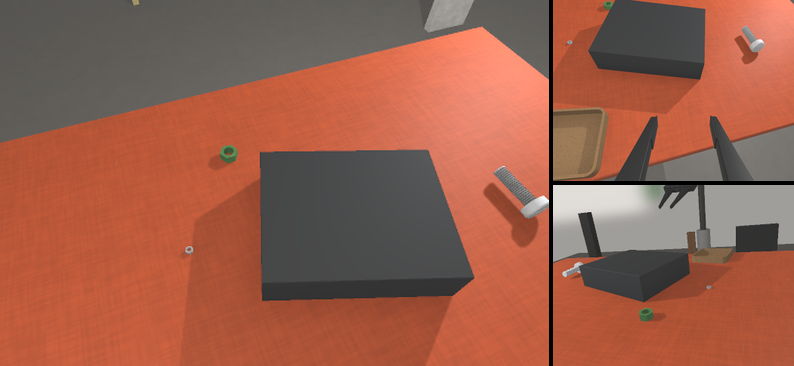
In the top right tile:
**How far is the bolt seen at column 753, row 41 from my fingertips (centimeters)? No need to be exact. Digits only.**
40

**How much lateral travel brings the tool tip in line with the box seen at column 651, row 39 (centimeters)? No need to be exact.**
left: 7

**how much do we translate the arm in the plane at right angles to the fingers to target the nut seen at column 569, row 42
Report lengths in centimeters. No need to be exact.**
left: 30; up: 0

**Shift needed to aim at the tray seen at column 578, row 142, excluding any forward motion (centimeters)? No need to be exact.**
left: 20; down: 14

**how far do the fingers have to go forward to get to the tray seen at column 578, row 142
Report lengths in centimeters. No need to be exact. Digits only.**
11

